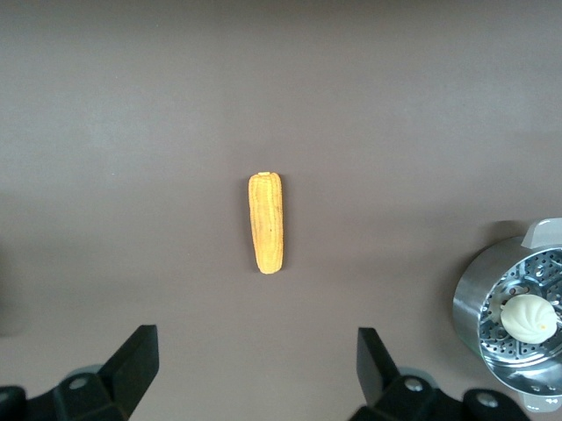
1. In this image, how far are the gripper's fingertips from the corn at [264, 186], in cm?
34
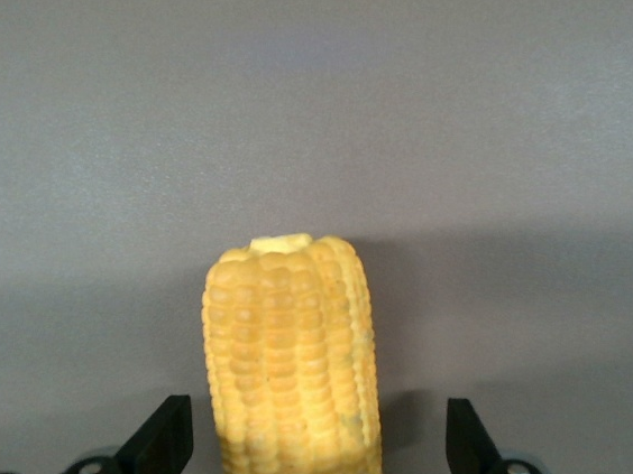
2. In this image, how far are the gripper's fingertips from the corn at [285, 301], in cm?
7
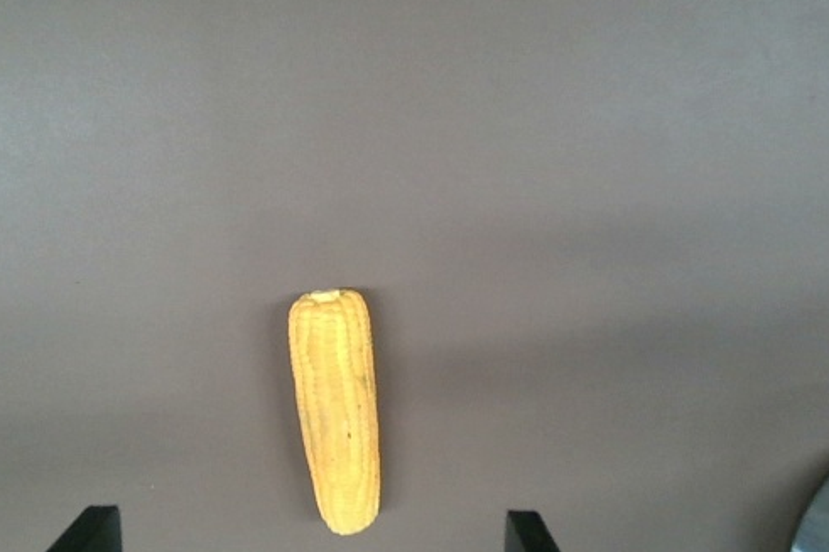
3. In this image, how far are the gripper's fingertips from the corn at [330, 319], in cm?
22
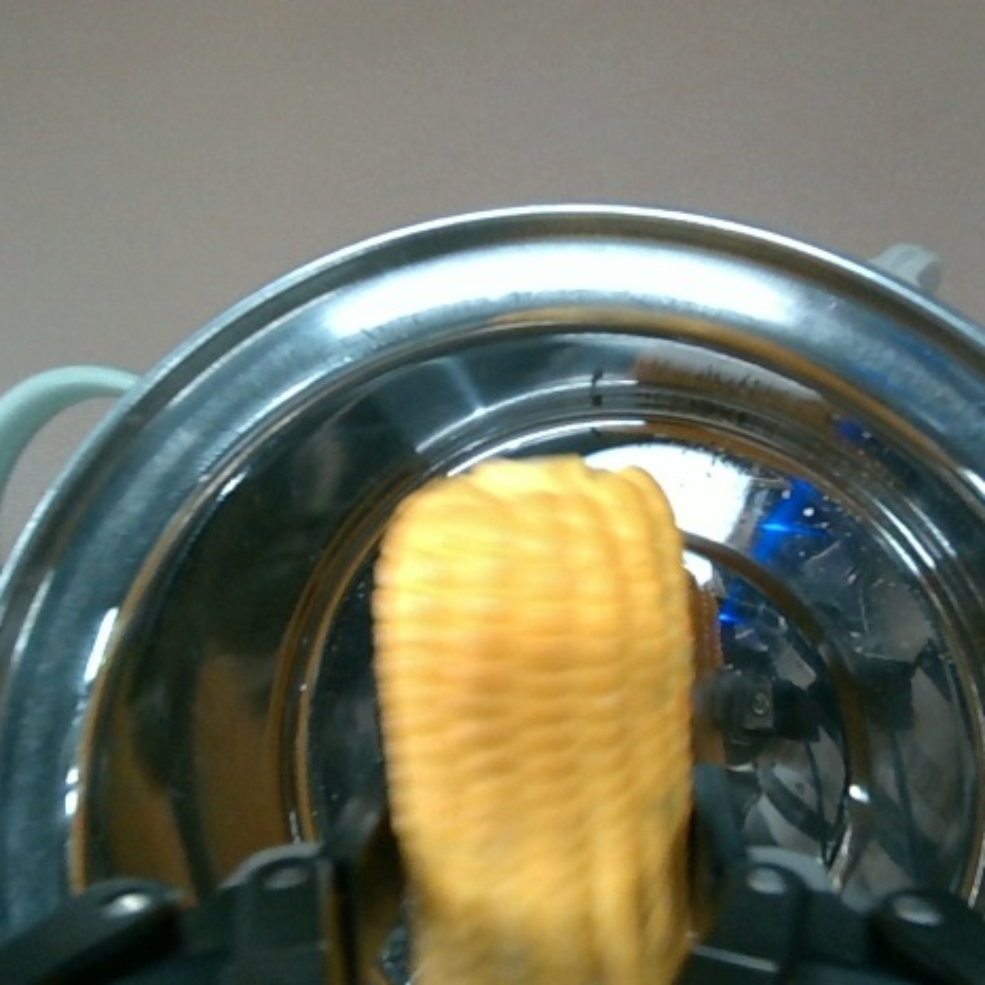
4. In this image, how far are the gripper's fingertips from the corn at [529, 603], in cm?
7
